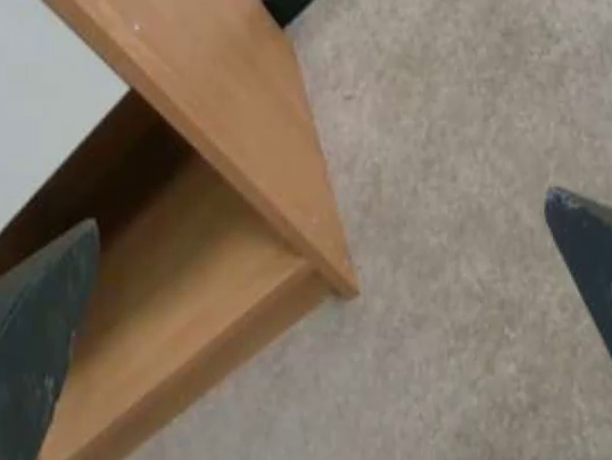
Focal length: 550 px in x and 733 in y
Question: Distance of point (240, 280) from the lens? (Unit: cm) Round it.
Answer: roughly 56cm

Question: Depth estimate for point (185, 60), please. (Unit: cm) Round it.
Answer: roughly 42cm

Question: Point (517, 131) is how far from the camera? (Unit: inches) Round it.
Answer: roughly 21in

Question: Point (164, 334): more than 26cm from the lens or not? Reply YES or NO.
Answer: YES

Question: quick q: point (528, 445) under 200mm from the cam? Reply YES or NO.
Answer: NO

